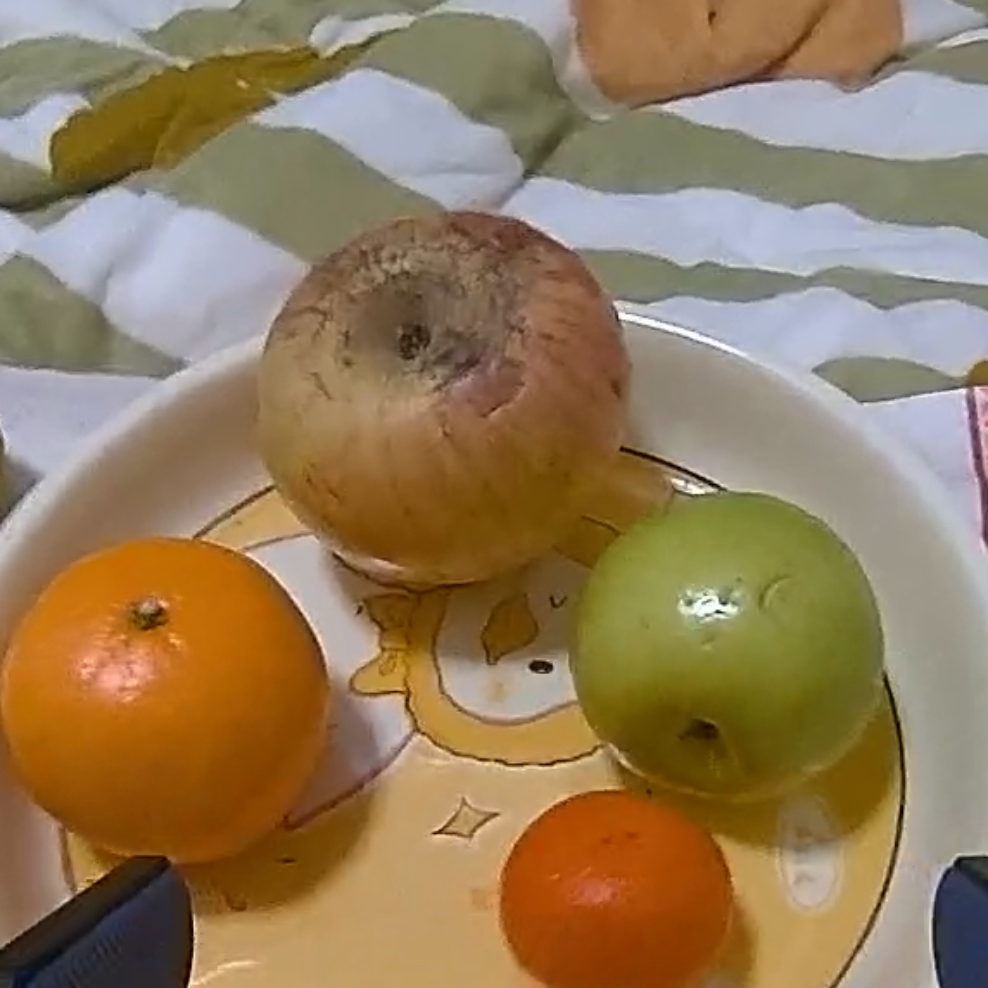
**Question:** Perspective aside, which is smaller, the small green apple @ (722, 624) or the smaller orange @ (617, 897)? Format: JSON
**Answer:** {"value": "smaller orange"}

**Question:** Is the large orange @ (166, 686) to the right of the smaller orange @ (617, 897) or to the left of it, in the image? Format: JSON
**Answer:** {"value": "left"}

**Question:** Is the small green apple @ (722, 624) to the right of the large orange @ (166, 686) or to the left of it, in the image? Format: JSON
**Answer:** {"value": "right"}

